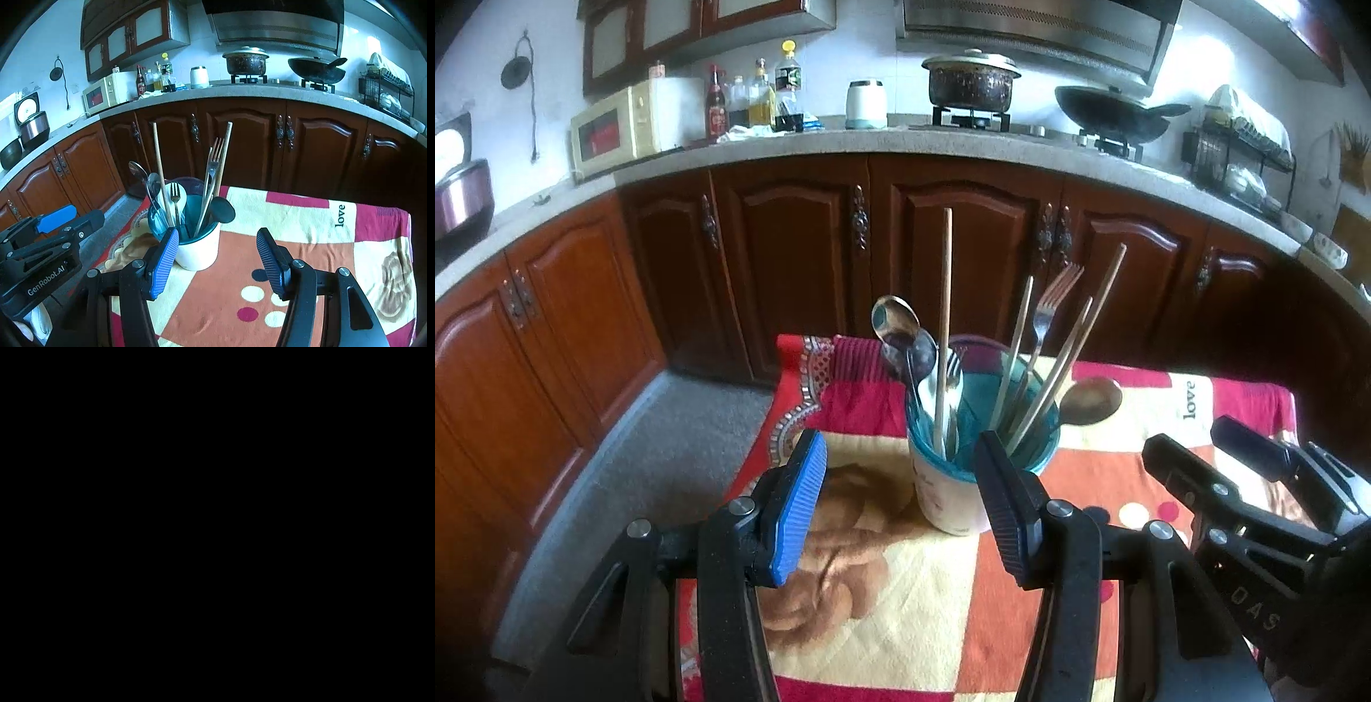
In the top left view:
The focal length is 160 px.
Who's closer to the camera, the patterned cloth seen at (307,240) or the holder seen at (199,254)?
holder
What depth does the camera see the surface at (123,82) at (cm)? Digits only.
97
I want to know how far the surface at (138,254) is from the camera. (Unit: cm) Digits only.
33
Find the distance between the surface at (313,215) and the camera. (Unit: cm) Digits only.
33
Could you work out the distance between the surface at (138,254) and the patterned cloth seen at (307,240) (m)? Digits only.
0.38
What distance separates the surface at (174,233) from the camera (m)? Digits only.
0.12
